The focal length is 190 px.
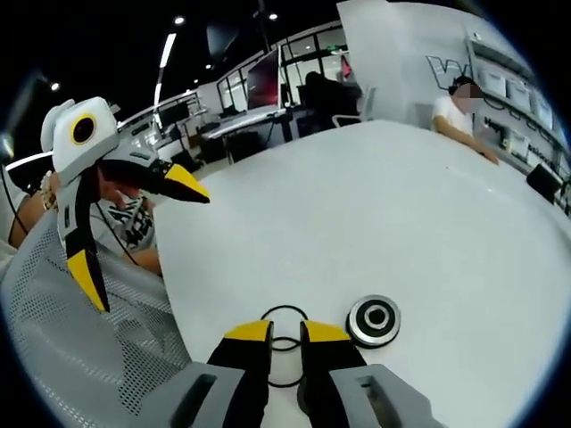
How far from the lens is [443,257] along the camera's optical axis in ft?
0.531

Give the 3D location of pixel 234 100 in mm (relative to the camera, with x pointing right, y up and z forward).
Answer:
(-1441, 3415, 4100)

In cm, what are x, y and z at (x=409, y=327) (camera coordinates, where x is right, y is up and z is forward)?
(10.2, -8.5, 11.9)

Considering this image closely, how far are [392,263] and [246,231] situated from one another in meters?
0.187

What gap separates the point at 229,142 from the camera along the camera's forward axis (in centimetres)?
242.4

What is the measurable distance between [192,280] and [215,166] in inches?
133.82

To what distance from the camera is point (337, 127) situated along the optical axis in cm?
159.6

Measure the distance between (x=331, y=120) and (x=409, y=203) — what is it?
1.904m

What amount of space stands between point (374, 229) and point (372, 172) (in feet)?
0.589

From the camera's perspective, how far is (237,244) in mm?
236

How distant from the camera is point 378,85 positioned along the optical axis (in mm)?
1559

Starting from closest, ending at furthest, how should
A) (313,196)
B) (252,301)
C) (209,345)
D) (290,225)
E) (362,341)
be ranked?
(362,341), (209,345), (252,301), (290,225), (313,196)

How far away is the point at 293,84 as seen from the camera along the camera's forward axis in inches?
117.88

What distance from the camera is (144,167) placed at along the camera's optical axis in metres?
0.130

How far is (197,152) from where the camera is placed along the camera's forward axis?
3.363 metres

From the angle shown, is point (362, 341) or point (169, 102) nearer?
point (362, 341)

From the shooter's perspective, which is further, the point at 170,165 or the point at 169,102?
the point at 169,102

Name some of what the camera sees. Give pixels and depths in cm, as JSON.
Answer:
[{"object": "metal wheel", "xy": [374, 322], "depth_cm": 11.5}]
